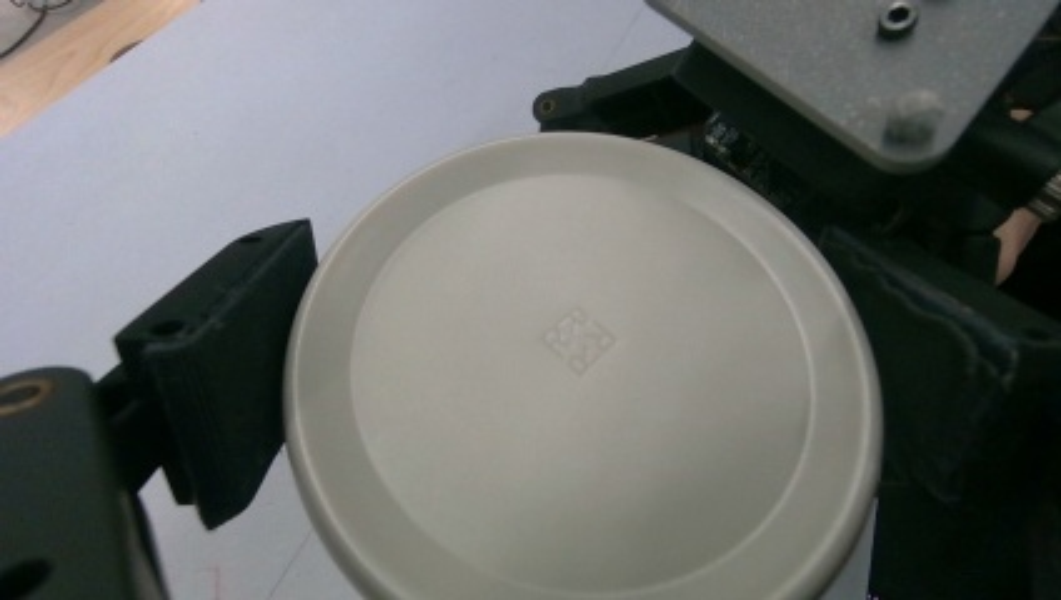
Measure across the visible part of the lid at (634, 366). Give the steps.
Actual size ~ 7.6 cm
Opposite edges: (289, 366), (872, 366)
Apparent size = 872 - 289 = 583 px
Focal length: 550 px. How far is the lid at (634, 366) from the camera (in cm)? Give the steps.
Depth = focal length * actual size / apparent size = 550 * 7.6 / 583 = 7.2 cm
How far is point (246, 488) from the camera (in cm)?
6.8
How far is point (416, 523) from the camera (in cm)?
6.4
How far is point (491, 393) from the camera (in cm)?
7.1
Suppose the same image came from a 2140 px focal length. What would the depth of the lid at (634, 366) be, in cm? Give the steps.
Depth = focal length * actual size / apparent size = 2140 * 7.6 / 583 = 27.9 cm
